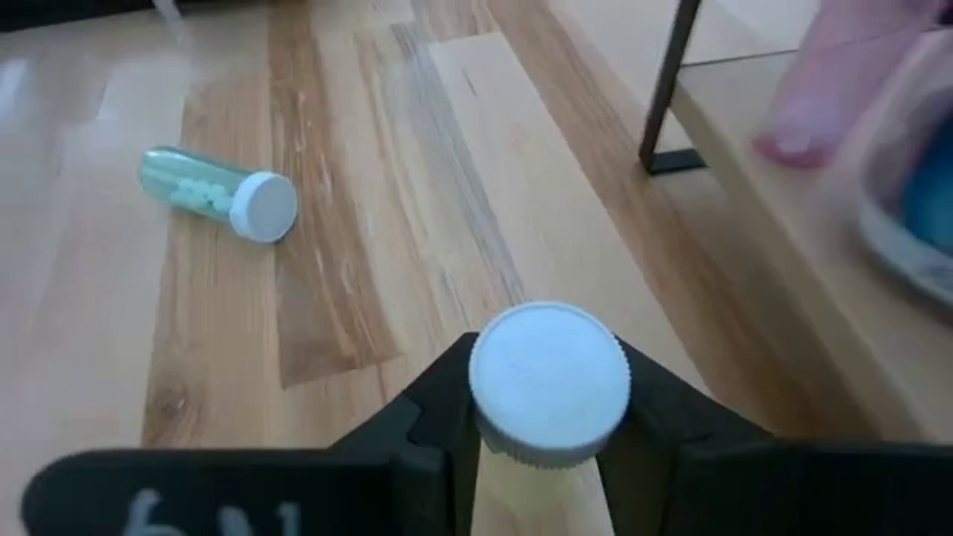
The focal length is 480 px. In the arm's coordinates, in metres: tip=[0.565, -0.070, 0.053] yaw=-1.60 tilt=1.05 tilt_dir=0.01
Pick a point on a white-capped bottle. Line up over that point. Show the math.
White-capped bottle: at (548, 375)
Where the gripper would land: (530, 434)
Offset right in the picture ≈ 0.002 m
Offset up in the picture ≈ -0.019 m, ignoring height (the point only appears above the landing spot because of the viewpoint)
Picture right, in the arm's axes = (cos(yaw), sin(yaw)) = (cos(-1.60), sin(-1.60)) = (-0.029, -1.000)
Picture up, in the arm's axes = (-sin(yaw), cos(yaw)) = (1.000, -0.029)
Move = offset right * picture right + offset up * picture up = 0.002 * (-0.029, -1.000) + (-0.019) * (1.000, -0.029) = (-0.019, -0.001) m
Goal = tip + move = (0.565, -0.070) + (-0.019, -0.001) = (0.546, -0.071) m
Distance to move = sqrt((-0.019)^2 + (-0.001)^2) = 0.019 m
Lined up before the move (within 0.02 m)? 0.019 < 0.02, so yes
